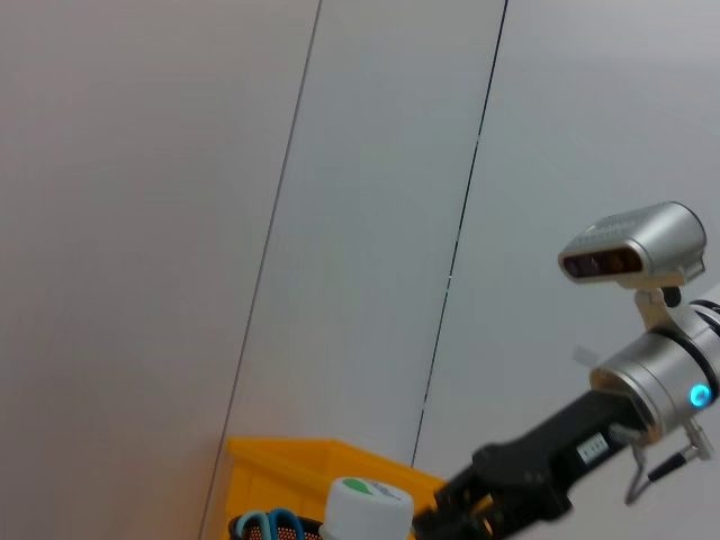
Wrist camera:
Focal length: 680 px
Question: Report the depth value at the bottle cap at x=367, y=505.
[1] 224.0 cm
[2] 23.9 cm
[3] 106.2 cm
[4] 50.4 cm
Answer: 2

Question: please estimate depth for the point at x=64, y=71
[1] 44.5 cm
[2] 22.6 cm
[3] 87.8 cm
Answer: 1

Question: How far back from the lens is the point at x=503, y=249?
[1] 95.1 cm
[2] 47.6 cm
[3] 189.7 cm
[4] 23.9 cm
Answer: 1

Question: Less than 40 cm between the lens and the point at x=331, y=45?
[1] Yes
[2] No
Answer: 2

Question: Would you say the point at x=79, y=371 or the point at x=446, y=426 is farther from the camera?
[1] the point at x=446, y=426
[2] the point at x=79, y=371
Answer: 1

Question: For this photo, is the point at x=180, y=473 or the point at x=627, y=80 closer to the camera?
[1] the point at x=627, y=80
[2] the point at x=180, y=473
Answer: 2

